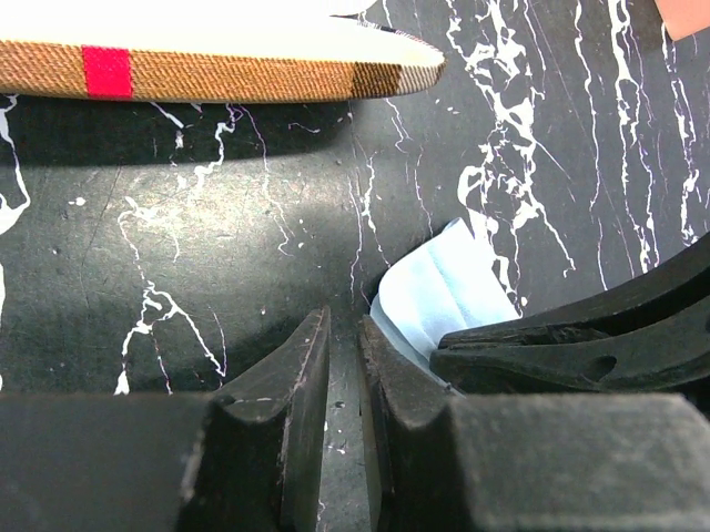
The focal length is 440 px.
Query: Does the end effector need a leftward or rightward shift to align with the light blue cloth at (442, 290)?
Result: Right
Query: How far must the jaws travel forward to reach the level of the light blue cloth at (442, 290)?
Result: ~1.5 inches
